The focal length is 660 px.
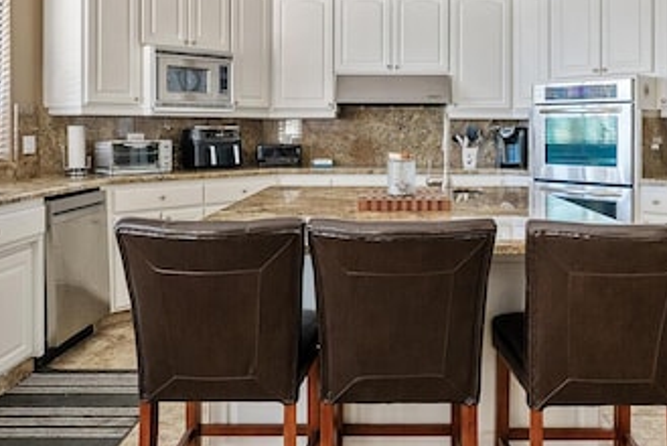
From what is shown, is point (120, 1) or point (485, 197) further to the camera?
point (120, 1)

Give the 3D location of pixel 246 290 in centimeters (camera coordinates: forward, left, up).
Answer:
(168, 21, -16)

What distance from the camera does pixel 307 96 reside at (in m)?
5.09

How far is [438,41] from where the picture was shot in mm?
4957

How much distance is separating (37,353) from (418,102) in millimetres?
3036

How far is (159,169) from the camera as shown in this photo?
14.9 feet

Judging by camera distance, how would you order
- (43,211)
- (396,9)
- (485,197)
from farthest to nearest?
(396,9)
(43,211)
(485,197)

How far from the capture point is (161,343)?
1749 millimetres

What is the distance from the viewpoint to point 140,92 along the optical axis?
446cm

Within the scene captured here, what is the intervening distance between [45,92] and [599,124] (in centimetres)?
356

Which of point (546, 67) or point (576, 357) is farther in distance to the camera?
point (546, 67)

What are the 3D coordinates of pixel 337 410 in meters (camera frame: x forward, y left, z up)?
(2.28, -0.02, -0.61)

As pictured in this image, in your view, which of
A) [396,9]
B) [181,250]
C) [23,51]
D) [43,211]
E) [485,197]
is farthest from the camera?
[396,9]

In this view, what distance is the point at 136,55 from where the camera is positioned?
440cm

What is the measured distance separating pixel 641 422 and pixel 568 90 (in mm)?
2281

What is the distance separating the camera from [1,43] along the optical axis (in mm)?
3971

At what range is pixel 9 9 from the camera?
396 centimetres

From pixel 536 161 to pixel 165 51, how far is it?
106 inches

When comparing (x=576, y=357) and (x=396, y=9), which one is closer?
(x=576, y=357)

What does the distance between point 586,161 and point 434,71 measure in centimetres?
144

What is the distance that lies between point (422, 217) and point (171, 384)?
893 mm

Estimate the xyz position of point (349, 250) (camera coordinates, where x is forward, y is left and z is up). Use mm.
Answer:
(1617, -43, -61)

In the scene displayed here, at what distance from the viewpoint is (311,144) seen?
545 centimetres
